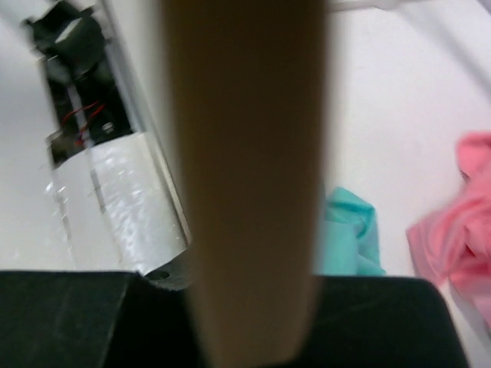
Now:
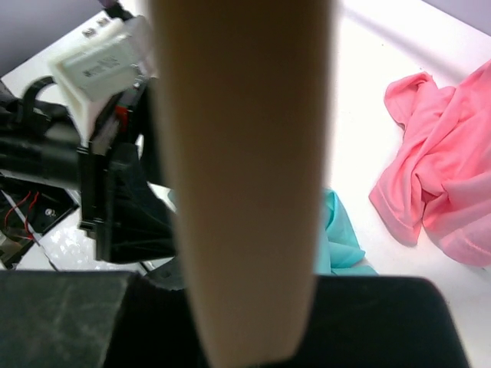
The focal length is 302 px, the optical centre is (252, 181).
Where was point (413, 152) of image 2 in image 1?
[469, 206]
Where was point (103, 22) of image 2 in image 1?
out of view
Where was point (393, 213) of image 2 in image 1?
[427, 255]
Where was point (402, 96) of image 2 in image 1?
[476, 149]
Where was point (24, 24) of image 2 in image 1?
out of view
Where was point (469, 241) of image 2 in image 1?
out of view
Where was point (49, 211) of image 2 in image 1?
[107, 125]
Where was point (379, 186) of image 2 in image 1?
[421, 225]
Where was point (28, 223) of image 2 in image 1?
[86, 131]
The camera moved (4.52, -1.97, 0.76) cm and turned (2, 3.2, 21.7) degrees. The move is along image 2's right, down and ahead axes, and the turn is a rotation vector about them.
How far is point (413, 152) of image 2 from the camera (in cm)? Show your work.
In image 1: (469, 206)
Lens distortion: small
With the camera's turn undone = (469, 206) rotated by (-2, -3.2, -21.7) degrees = (441, 139)
Shift in x = 441 - 413 = 28 px
Pixels from centre = 441 - 252 = 189 px
Depth = (focal length · move right - pixels from centre · move ahead) / shift = (302 · 4.52 - 189 · 0.76) / 28 = (1365.04 - 143.64) / 28 = 1221.4 / 28 = 43.6 cm
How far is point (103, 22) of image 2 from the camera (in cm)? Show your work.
In image 1: out of view, so can't triangulate
Estimated depth ≈ 15.1 cm
